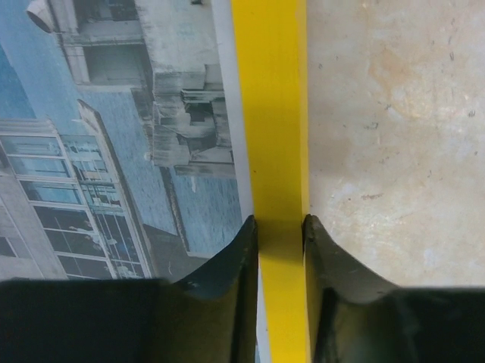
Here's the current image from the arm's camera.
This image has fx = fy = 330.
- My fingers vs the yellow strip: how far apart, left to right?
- left by 0.5 cm
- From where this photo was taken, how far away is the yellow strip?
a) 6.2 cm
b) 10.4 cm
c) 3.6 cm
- b
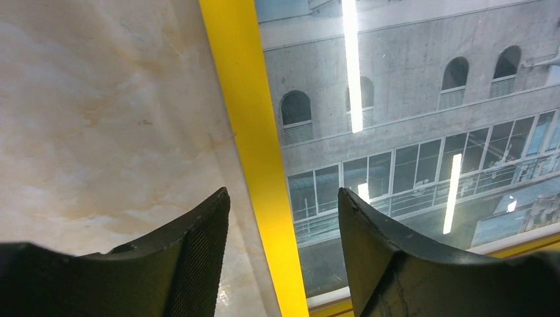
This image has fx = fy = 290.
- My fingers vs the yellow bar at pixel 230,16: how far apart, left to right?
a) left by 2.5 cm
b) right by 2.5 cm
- a
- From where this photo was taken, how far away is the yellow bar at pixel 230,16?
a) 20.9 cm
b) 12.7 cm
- b
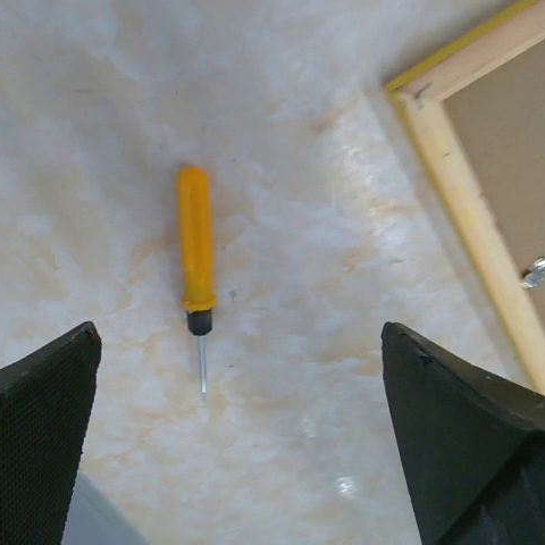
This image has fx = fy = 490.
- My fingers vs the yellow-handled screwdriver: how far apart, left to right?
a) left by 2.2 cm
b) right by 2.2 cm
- a
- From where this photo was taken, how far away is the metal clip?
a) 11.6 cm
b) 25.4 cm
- b
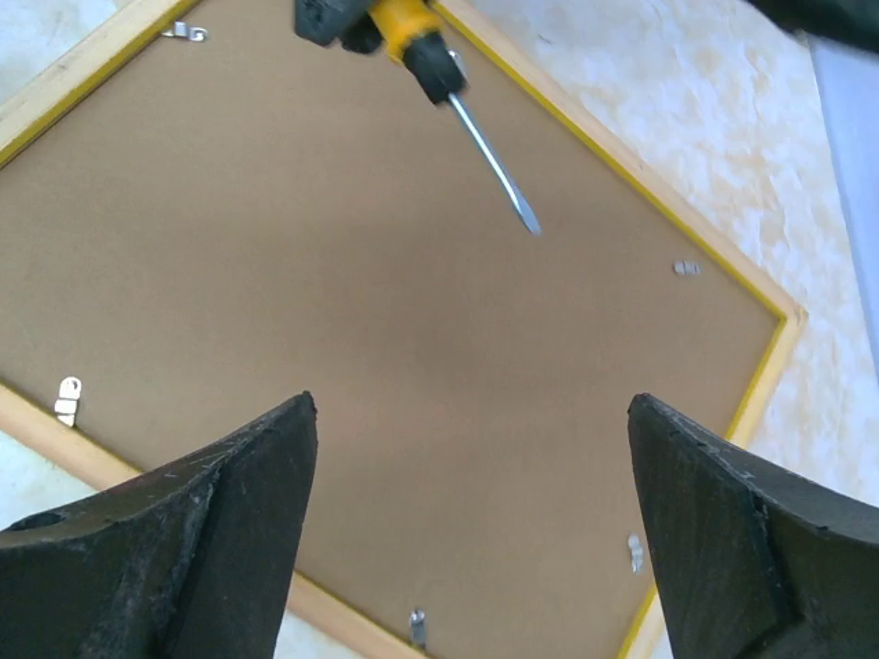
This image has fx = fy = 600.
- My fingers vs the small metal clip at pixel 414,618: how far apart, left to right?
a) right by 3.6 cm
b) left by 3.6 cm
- b
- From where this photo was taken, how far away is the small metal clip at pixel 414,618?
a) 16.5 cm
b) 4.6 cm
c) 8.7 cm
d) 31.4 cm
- d
